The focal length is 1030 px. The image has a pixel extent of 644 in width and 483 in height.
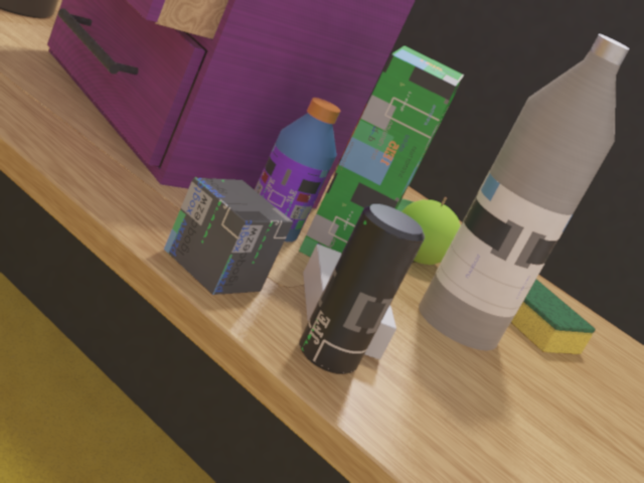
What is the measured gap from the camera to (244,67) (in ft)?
3.30

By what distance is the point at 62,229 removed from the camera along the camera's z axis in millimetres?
2106

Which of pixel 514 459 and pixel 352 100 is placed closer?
pixel 514 459

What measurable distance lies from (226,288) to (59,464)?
1.02 m

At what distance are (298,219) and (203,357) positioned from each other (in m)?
0.92

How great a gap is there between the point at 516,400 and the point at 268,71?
0.40 metres

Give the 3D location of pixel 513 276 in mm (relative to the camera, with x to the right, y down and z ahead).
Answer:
(180, 33, 971)

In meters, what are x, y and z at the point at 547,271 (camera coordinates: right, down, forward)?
(0.327, 0.043, 1.496)

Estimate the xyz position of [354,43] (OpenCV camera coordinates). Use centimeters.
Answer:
(3.4, -20.3, 106.3)

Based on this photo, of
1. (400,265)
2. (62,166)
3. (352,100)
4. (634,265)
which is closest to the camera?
(400,265)

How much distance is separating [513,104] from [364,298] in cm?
79.3

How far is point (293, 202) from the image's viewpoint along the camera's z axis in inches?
39.98

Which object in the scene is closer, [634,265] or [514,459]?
[514,459]

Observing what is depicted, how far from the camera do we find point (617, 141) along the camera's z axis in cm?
142.7

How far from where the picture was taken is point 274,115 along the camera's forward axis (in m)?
1.06

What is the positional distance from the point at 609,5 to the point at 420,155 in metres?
0.59

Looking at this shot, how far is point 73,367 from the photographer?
2029 millimetres

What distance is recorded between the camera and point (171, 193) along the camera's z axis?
102.1 centimetres

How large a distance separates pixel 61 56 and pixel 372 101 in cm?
42.7

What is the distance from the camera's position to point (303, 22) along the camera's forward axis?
1.01 meters

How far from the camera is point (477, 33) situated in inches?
60.71

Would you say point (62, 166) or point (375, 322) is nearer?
point (375, 322)

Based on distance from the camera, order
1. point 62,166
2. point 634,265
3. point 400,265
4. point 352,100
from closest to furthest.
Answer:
point 400,265 < point 62,166 < point 352,100 < point 634,265
